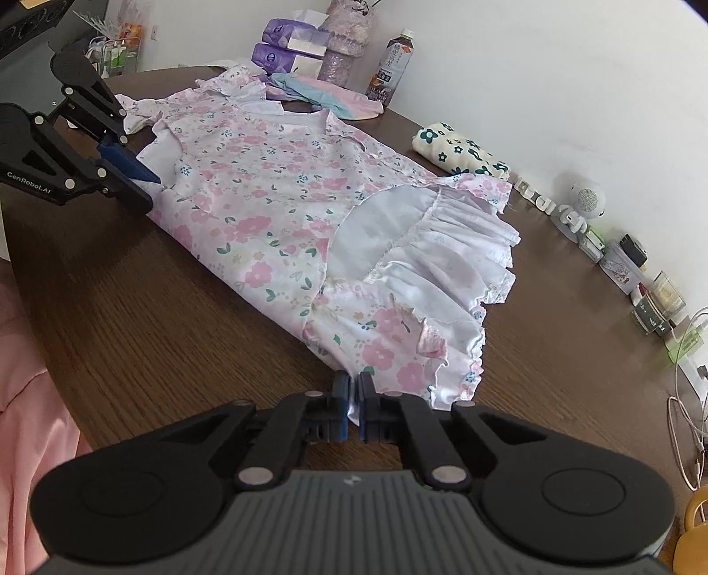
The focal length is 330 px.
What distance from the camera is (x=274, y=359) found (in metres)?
0.17

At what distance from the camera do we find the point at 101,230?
178 millimetres

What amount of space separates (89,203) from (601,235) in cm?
87.0

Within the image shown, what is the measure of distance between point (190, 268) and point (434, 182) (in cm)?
32.1

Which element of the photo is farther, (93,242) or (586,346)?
(586,346)

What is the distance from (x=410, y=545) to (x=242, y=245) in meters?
0.17

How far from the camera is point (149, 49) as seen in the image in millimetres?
1127

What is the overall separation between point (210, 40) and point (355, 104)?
3.031ft

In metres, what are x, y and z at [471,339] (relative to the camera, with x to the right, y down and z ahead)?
(0.081, 0.028, 0.217)

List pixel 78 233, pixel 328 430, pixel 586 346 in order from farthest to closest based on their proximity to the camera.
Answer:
pixel 586 346, pixel 78 233, pixel 328 430

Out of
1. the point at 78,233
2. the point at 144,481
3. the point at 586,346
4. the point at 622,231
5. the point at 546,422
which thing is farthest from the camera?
the point at 622,231

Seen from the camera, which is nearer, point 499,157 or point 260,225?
point 260,225

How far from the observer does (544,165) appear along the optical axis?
605mm

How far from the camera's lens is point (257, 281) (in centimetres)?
17.6

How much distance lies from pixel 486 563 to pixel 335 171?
351 mm

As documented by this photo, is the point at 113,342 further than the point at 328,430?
Yes

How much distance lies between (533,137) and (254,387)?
740 millimetres

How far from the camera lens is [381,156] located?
411 mm

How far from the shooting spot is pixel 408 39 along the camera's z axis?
1.911 feet

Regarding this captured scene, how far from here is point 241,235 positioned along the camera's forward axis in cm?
18.5

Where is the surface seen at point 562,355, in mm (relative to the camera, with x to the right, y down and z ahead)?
(203, 55, 273)

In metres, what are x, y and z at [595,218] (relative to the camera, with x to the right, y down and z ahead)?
(0.544, -0.181, 0.582)

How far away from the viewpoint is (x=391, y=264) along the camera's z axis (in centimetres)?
24.9
